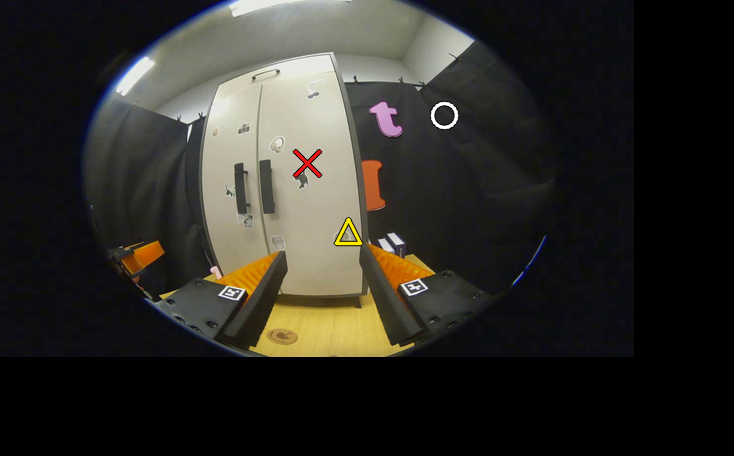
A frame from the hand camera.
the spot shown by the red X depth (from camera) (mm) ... 408
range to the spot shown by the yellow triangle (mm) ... 385
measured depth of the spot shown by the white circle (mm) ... 714
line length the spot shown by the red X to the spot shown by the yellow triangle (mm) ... 225
